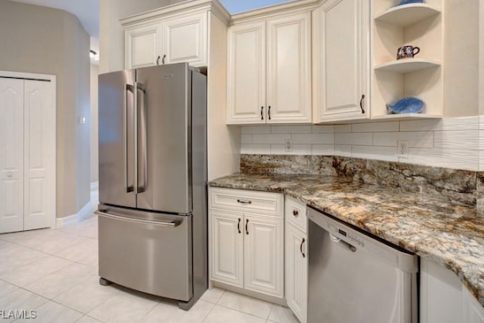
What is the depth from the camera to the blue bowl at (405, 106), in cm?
150.0
